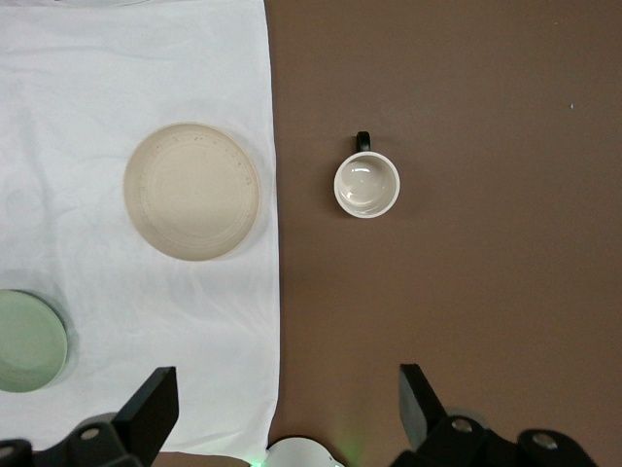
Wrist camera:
* **the plate at column 190, row 185 physical width (metres):** 0.223
* **camera-to-cup at column 367, row 177 distance (metres):** 0.608
